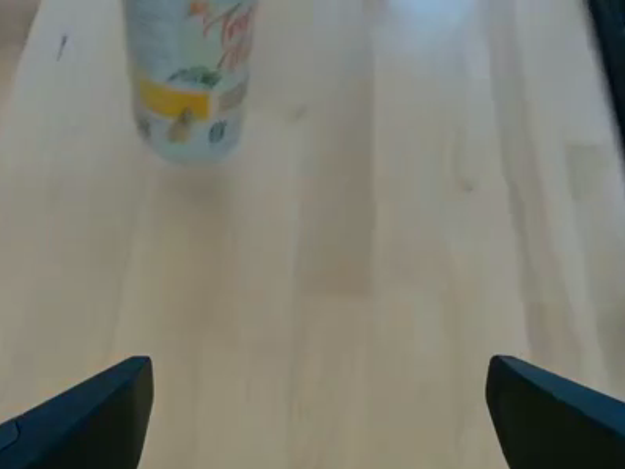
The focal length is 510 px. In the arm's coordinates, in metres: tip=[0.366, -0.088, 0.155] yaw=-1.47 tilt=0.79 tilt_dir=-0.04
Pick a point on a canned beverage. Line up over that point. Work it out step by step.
Canned beverage: at (188, 33)
Going straight down, the gripper lands at: (243, 460)
Error right in the image: about -0.038 m
Error up in the image: about 0.158 m
Image right, in the arm's axes = (cos(yaw), sin(yaw)) = (cos(-1.47), sin(-1.47)) = (0.101, -0.995)
Image up, in the arm's axes = (-sin(yaw), cos(yaw)) = (0.995, 0.101)
Move = error right * image right + error up * image up = -0.038 * (0.101, -0.995) + 0.158 * (0.995, 0.101) = (0.153, 0.054) m
Goal = tip + move = (0.366, -0.088) + (0.153, 0.054) = (0.519, -0.034) m
Length of the move = sqrt(0.153^2 + 0.054^2) = 0.162 m
Lined up already (within 0.02 m)? 0.162 >= 0.02, so no
